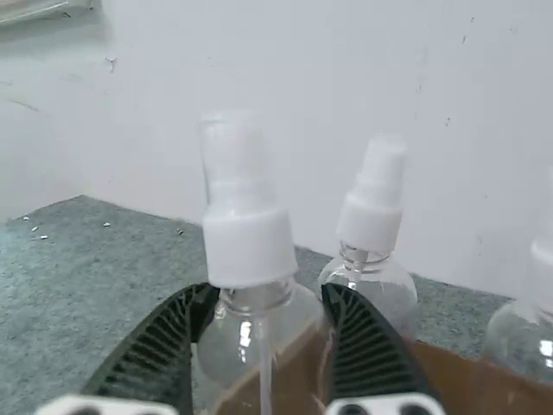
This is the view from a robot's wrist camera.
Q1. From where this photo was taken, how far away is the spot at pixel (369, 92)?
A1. ~29.8 centimeters

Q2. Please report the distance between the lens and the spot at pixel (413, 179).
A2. ~30.2 centimeters

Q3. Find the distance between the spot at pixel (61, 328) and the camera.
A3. ~29.3 centimeters

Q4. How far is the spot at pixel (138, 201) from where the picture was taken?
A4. ~50.4 centimeters

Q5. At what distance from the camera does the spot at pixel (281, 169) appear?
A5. ~36.7 centimeters

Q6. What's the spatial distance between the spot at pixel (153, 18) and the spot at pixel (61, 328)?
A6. ~29.7 centimeters

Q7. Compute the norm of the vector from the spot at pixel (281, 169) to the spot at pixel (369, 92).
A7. ~11.0 centimeters

